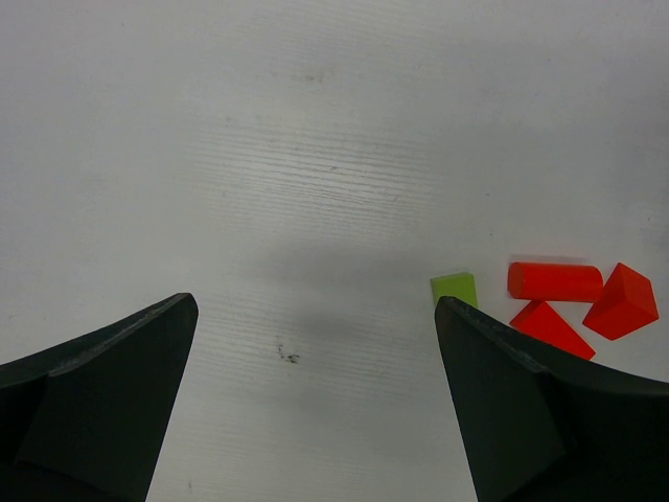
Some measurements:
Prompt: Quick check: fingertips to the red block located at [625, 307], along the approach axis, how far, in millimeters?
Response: 54mm

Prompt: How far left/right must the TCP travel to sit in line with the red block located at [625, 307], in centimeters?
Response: 18.9cm to the right

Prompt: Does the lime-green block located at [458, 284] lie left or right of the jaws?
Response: right

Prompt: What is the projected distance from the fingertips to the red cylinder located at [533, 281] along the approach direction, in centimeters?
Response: 6.6cm

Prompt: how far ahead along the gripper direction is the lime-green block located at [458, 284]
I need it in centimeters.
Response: 7.0cm

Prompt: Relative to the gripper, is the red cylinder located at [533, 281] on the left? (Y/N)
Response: N

